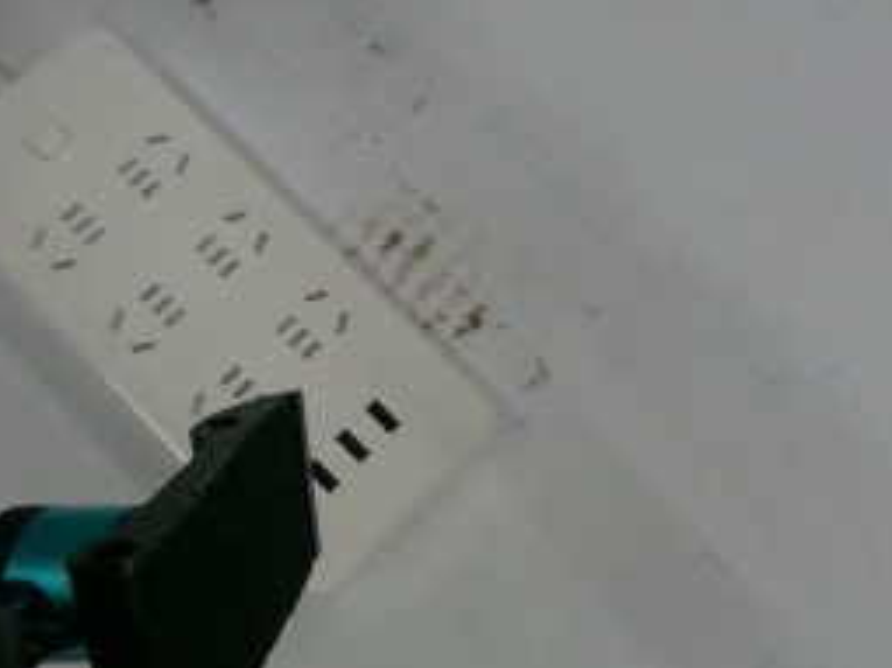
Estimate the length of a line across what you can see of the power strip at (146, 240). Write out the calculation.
Physical size ~ 20.9 cm
Edges: (0, 94), (411, 505)
Size in pixels = sqrt((411 - 0)**2 + (505 - 94)**2) = 581 px
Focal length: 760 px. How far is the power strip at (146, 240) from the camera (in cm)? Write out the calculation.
Distance = focal length * physical size / size in pixels = 760 * 20.9 / 581 = 27.3 cm
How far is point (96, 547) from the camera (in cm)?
6.5
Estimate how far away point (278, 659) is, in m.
0.27
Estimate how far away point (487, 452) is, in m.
0.28
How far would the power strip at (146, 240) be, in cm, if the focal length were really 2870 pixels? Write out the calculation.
Distance = focal length * physical size / size in pixels = 2870 * 20.9 / 581 = 103.2 cm
